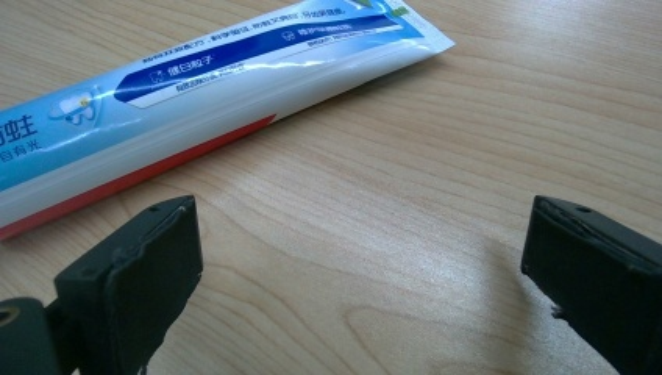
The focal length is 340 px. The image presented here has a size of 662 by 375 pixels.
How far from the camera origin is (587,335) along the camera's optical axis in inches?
2.70

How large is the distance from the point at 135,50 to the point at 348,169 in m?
0.13

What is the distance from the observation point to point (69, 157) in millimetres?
105

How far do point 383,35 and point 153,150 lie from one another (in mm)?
96

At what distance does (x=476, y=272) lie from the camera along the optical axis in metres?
0.10

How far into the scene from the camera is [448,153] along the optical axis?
0.12 m

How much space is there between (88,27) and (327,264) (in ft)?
0.60

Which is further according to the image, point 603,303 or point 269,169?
point 269,169

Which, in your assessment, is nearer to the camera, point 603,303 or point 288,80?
point 603,303

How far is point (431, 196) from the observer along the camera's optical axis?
0.12 meters

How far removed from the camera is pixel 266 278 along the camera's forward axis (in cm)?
11.0

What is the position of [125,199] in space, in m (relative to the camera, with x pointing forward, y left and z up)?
(0.129, 0.078, -0.005)

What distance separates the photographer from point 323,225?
0.383 feet

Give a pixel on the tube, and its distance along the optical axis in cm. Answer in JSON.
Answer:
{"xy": [194, 94], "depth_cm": 11.3}

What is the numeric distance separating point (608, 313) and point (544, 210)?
23 mm

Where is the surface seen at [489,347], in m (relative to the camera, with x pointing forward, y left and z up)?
(0.095, -0.045, -0.045)

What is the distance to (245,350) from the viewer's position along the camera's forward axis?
10.1 centimetres

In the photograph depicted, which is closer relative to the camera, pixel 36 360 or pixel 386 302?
pixel 36 360
